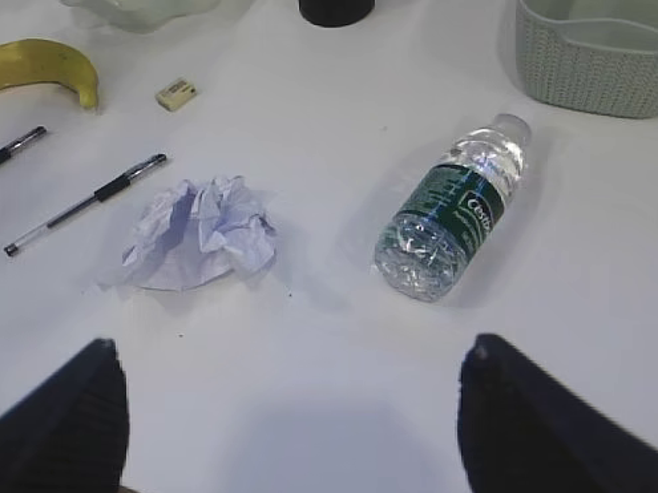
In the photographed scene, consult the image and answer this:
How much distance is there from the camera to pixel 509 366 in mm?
105

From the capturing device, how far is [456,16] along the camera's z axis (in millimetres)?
646

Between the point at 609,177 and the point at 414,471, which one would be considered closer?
the point at 414,471

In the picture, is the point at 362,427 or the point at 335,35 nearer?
the point at 362,427

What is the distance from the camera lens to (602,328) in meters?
0.442

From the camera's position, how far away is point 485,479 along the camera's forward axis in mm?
109

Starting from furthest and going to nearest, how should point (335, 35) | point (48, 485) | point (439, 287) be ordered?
point (335, 35) → point (439, 287) → point (48, 485)

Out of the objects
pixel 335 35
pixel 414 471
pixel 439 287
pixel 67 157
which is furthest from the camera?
pixel 335 35

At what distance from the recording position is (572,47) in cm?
49.5

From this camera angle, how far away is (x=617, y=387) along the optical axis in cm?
41.8

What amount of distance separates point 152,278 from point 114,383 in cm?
38.8

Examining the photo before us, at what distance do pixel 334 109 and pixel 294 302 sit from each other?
20.2 centimetres

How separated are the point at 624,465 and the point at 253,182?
1.579ft

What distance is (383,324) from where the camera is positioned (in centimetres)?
45.7

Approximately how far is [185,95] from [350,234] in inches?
8.94

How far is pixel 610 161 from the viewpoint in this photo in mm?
524

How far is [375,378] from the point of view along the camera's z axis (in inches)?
17.13

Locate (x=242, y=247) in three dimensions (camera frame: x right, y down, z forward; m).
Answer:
(-0.058, 0.001, 0.438)

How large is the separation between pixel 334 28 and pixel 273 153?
17.6cm

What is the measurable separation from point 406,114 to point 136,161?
0.243 meters

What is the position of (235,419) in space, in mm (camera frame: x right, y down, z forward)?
(-61, 112, 427)

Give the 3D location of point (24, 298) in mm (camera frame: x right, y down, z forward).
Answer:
(-235, 40, 497)
